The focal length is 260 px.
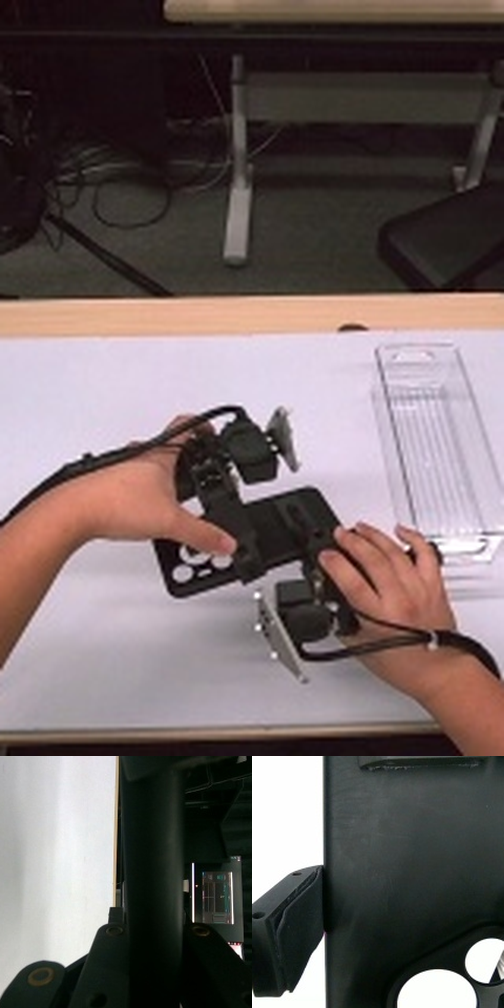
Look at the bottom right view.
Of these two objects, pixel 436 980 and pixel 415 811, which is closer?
pixel 415 811

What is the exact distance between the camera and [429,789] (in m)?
0.07

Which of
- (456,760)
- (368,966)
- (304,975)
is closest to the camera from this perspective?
(456,760)

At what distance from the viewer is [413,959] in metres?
0.09

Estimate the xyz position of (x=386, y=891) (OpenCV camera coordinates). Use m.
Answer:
(0.003, 0.003, 0.083)

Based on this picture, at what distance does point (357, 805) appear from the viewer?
0.260 ft

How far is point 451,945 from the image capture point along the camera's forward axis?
0.270ft

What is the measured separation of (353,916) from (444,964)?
0.03 meters

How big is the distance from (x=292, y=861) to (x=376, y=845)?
0.444ft

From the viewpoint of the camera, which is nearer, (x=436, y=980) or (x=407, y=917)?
(x=407, y=917)

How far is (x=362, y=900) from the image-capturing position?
3.33 inches

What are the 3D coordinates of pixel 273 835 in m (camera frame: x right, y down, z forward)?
(-0.074, -0.034, 0.196)

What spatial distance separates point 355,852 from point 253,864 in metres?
0.14

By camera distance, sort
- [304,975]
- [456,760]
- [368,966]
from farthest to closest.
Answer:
[304,975] → [368,966] → [456,760]

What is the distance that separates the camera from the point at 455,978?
9.10 inches

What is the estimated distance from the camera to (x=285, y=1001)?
224mm

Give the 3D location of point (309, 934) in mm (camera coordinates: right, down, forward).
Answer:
(-21, 17, 84)

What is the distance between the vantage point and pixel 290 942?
74mm

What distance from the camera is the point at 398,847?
0.08 m

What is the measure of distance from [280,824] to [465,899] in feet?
0.52

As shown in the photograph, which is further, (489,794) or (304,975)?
(304,975)

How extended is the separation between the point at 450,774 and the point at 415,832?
0.067ft
